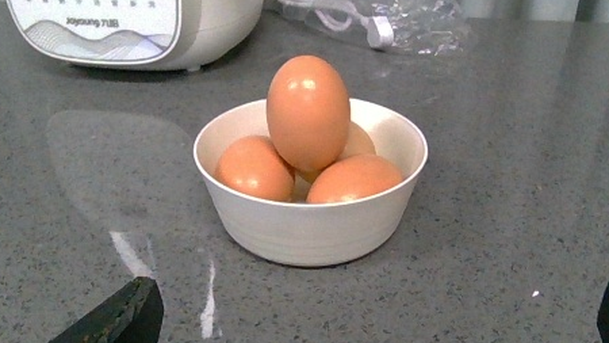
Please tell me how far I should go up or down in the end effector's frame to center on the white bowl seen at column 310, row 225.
The gripper should go 0.07 metres down.
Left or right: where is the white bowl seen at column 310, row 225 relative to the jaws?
Left, no doubt.
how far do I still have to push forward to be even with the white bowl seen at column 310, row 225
Estimated 0.12 metres.
